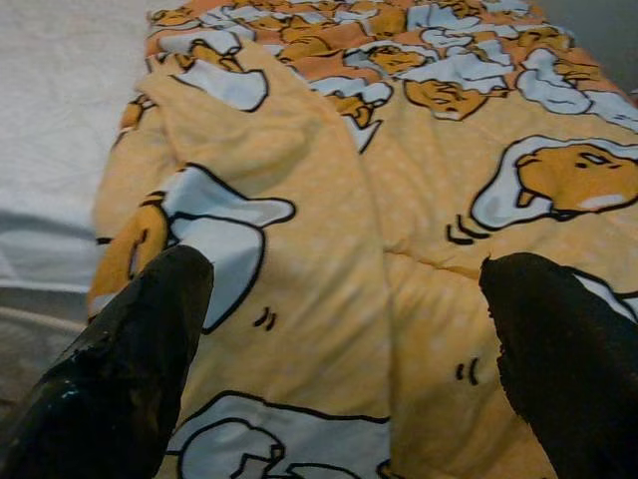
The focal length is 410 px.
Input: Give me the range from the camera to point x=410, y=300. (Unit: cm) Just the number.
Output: 33.5
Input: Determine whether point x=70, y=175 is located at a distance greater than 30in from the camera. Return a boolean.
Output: False
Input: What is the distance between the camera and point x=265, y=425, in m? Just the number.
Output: 0.370
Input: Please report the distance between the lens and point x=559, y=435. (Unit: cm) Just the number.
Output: 7.2
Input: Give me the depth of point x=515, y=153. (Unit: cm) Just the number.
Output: 46.4
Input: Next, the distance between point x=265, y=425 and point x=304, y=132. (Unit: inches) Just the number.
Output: 12.3
